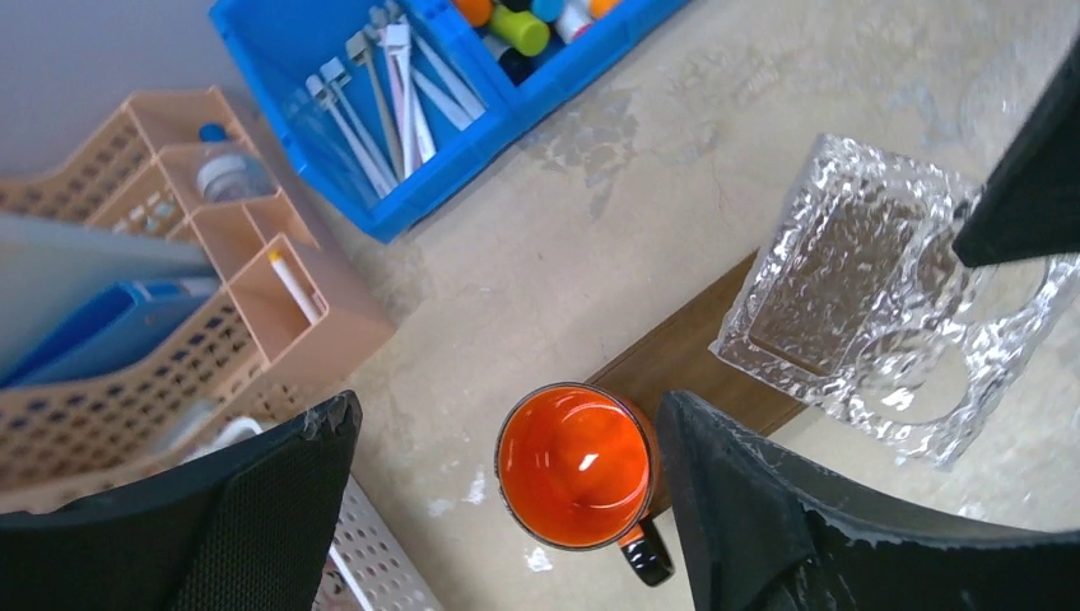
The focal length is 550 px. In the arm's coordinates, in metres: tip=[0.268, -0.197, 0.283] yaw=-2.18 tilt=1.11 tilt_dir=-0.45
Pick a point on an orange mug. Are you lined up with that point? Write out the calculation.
Orange mug: pixel (575, 446)
Where the gripper would land if it went straight down: (646, 436)
Offset right in the image: about -0.044 m
Offset up in the image: about -0.008 m
Image right, in the arm's axes = (cos(yaw), sin(yaw)) = (cos(-2.18), sin(-2.18)) = (-0.572, -0.820)
Image up, in the arm's axes = (-sin(yaw), cos(yaw)) = (0.820, -0.572)
Move = offset right * image right + offset up * image up = -0.044 * (-0.572, -0.820) + (-0.008) * (0.820, -0.572) = (0.019, 0.041) m
Target = tip + move = (0.268, -0.197) + (0.019, 0.041) = (0.287, -0.156) m
Length of the move = sqrt(0.019^2 + 0.041^2) = 0.045 m
Lined up (within 0.02 m)? 0.045 >= 0.02, so no
